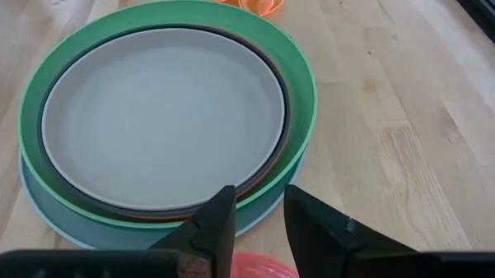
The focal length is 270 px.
Prompt: Exercise: find the lateral displacement from the fingertips to the whitish plate @ (165, 115). A rough figure will do. Reply in plain English.
Response: In the left-right direction, the whitish plate @ (165, 115) is displaced from the claw by 7 cm to the left.

Prompt: Along the gripper's pointing direction, how far is the fingertip plane from the whitish plate @ (165, 115)? A rough figure will do. Reply in plain English.
Response: The approach depth from the fingertips to the whitish plate @ (165, 115) is about 13 cm.

